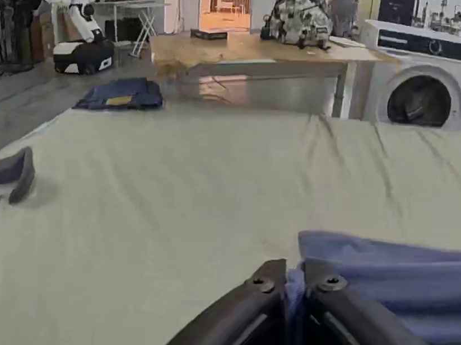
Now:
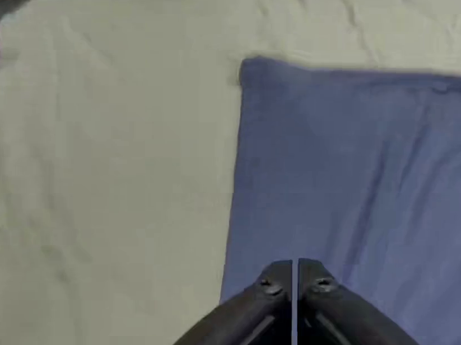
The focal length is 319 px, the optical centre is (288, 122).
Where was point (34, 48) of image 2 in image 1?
[75, 187]
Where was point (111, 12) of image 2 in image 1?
[152, 156]
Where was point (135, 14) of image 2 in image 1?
[178, 166]
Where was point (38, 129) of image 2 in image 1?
[92, 302]
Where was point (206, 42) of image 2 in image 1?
[253, 219]
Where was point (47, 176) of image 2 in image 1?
out of view
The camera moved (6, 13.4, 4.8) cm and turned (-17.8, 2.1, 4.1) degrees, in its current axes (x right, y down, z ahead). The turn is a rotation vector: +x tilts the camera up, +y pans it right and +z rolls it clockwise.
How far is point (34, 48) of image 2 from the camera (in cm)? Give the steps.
Same point in image 1: (75, 187)
Lens distortion: too large to triangulate
Depth by eye ≈ 47.2 cm
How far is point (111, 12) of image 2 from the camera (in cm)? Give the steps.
Same point in image 1: (152, 156)
Lens distortion: too large to triangulate
Depth by eye ≈ 60.3 cm
